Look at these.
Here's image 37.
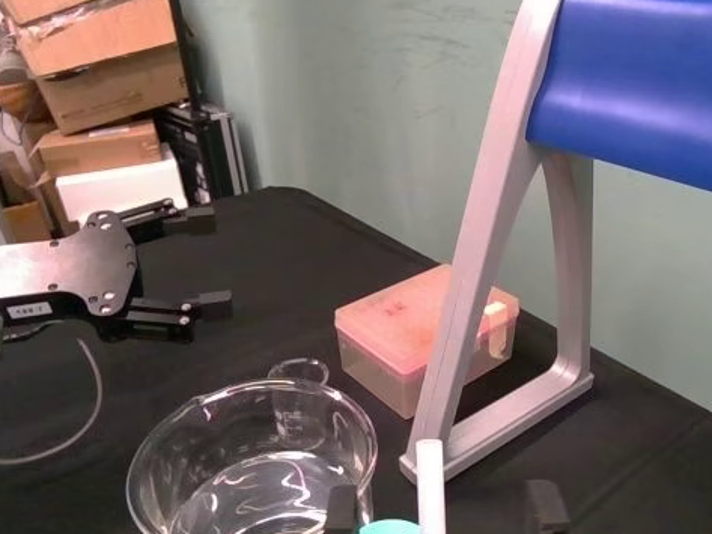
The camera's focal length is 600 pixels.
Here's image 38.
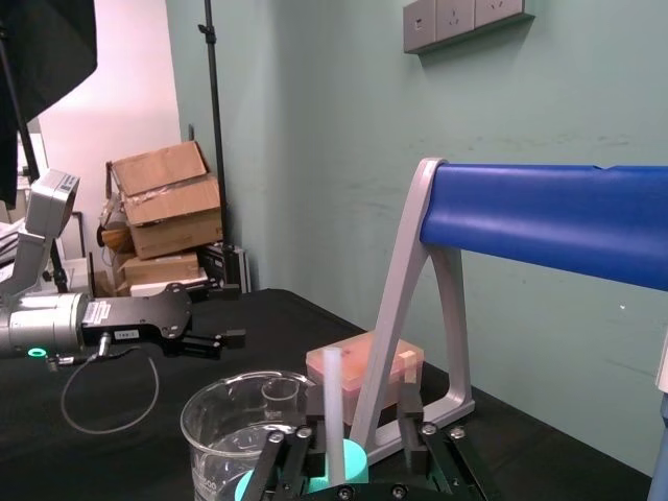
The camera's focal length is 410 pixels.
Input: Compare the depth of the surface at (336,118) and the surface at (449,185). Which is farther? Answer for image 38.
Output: the surface at (336,118)
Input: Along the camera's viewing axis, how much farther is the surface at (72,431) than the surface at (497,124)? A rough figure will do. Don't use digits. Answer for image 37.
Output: one hundred forty-two millimetres
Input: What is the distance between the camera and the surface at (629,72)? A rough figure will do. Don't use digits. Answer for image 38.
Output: five hundred forty-four millimetres
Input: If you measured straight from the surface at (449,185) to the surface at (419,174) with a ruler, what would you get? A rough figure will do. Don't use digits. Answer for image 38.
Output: thirty-two millimetres
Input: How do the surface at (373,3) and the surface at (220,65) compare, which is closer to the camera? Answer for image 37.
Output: the surface at (373,3)
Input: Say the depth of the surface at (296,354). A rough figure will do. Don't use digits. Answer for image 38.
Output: five hundred ninety-six millimetres
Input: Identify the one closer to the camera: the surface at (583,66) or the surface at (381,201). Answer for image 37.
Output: the surface at (583,66)
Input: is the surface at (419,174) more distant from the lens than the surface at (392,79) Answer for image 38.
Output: no
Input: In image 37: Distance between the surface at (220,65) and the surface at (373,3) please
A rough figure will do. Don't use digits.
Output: seven hundred eighty-six millimetres
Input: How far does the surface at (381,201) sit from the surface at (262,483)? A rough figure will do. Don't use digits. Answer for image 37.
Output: nine hundred fifty-one millimetres
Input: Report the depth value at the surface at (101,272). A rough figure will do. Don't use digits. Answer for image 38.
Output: two thousand three hundred eighteen millimetres
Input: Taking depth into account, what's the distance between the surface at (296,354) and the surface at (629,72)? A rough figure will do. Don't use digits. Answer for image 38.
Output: five hundred ninety-six millimetres
